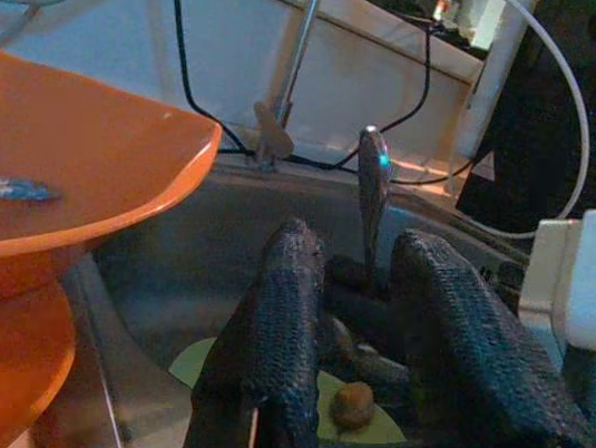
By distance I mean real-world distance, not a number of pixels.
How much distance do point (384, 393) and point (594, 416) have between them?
400mm

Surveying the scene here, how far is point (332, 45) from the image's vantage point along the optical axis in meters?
0.604

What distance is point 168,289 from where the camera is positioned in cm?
50.8

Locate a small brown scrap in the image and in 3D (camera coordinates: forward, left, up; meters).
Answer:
[351,402], at (0.444, -0.053, -0.177)

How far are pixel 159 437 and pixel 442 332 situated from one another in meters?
0.128

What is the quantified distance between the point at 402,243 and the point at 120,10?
0.479m

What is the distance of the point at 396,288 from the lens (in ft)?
0.295

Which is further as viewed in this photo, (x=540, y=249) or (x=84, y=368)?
(x=84, y=368)

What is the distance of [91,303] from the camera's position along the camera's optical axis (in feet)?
0.727

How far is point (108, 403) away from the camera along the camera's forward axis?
0.164m

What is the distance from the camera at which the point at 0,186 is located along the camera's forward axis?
0.223 m

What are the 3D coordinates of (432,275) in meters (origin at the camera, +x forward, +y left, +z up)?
(0.077, -0.023, -0.009)

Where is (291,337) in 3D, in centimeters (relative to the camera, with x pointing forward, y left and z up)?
(6.6, 0.1, -1.7)

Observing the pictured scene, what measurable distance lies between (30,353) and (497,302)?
15.5cm

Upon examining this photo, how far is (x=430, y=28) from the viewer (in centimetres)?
63.5

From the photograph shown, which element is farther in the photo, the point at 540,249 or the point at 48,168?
the point at 48,168

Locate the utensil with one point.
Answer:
[372, 188]

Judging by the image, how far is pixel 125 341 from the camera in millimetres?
203

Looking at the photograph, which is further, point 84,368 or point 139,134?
point 139,134
